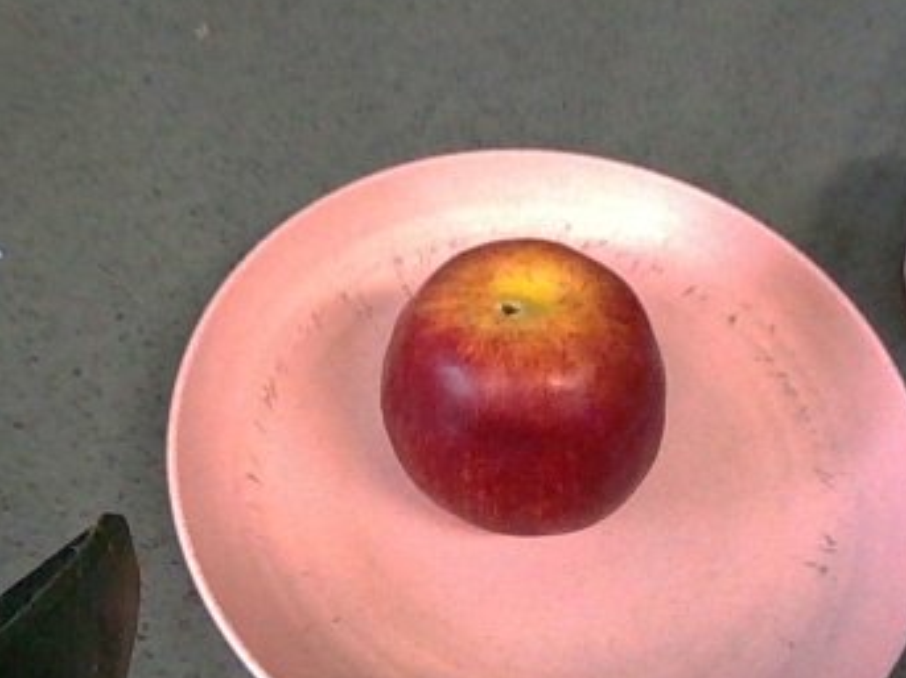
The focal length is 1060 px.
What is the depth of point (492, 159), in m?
0.375
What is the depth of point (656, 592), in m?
0.304
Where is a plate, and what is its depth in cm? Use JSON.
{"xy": [643, 666], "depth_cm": 28.9}
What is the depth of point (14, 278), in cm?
36.3
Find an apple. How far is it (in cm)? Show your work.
Pixel: (524, 389)
Endpoints: (522, 238), (522, 534)
Apparent span = 534 - 238 = 296 px
Real span ≈ 8.0 cm
Distance = focal length × real span / apparent span = 1060 × 8.0 / 296 = 28.6 cm
